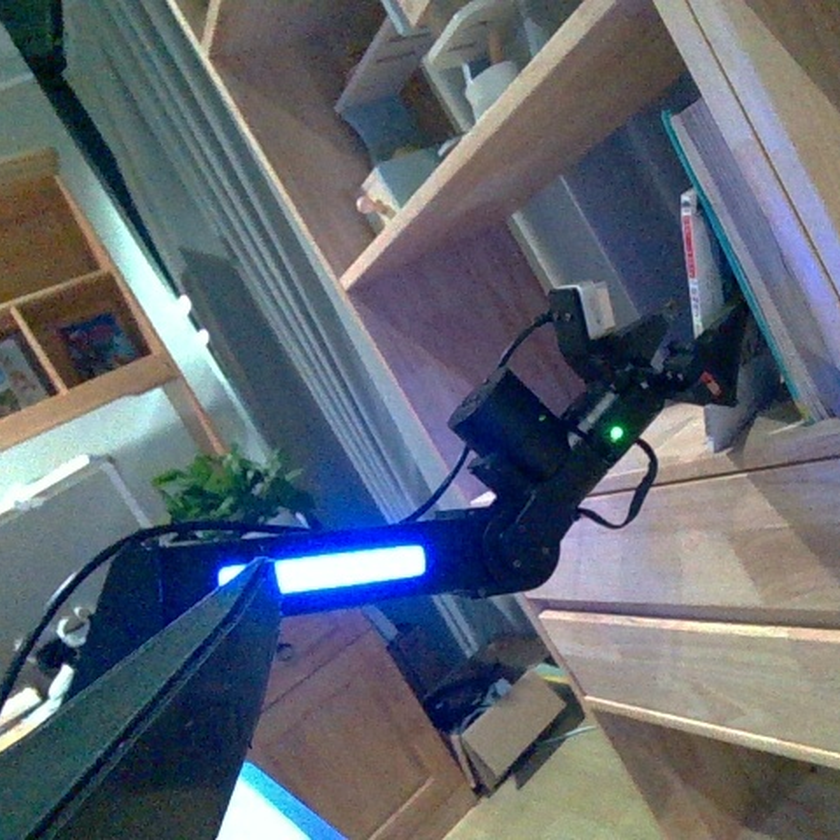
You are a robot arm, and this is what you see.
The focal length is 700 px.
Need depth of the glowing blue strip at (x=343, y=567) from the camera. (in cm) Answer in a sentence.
In camera coordinates, the glowing blue strip at (x=343, y=567) has a depth of 40.4 cm.
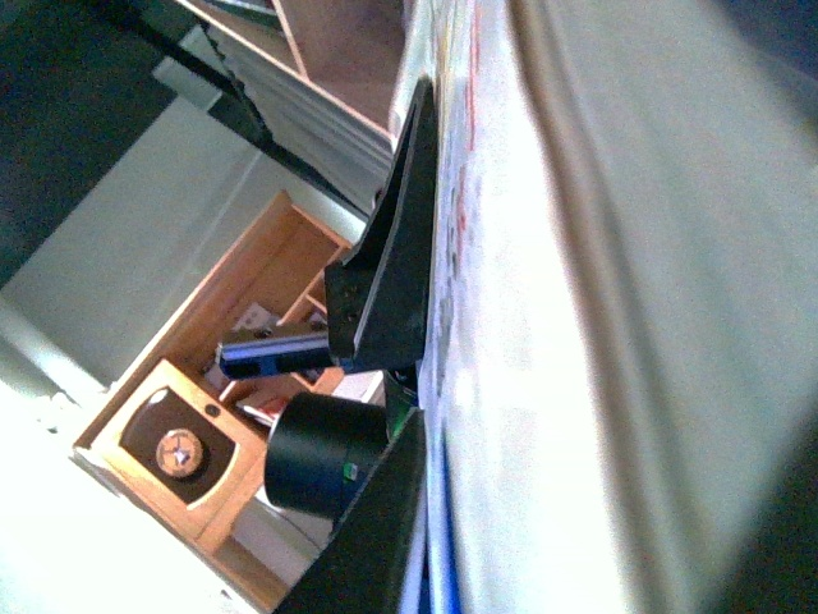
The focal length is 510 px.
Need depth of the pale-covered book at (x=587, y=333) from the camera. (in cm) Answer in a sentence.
In camera coordinates, the pale-covered book at (x=587, y=333) has a depth of 6.3 cm.
